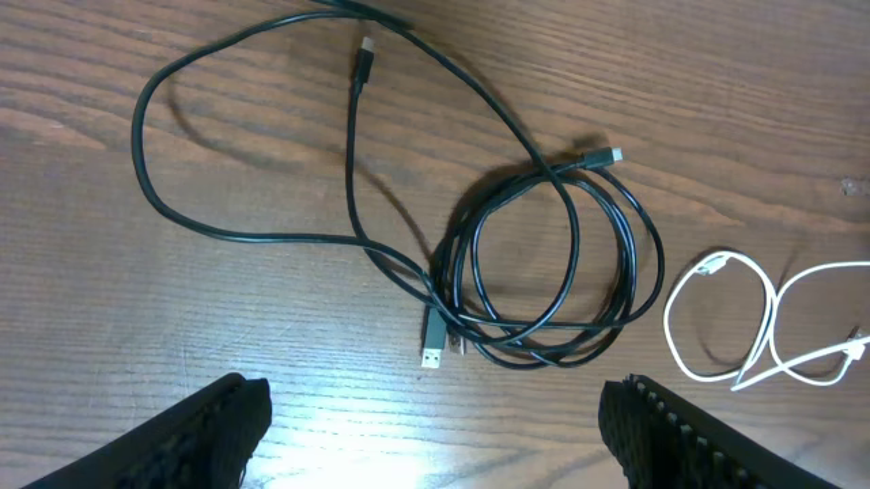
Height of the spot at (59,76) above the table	0.0 cm.
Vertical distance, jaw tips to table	19.4 cm.
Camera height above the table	28.4 cm.
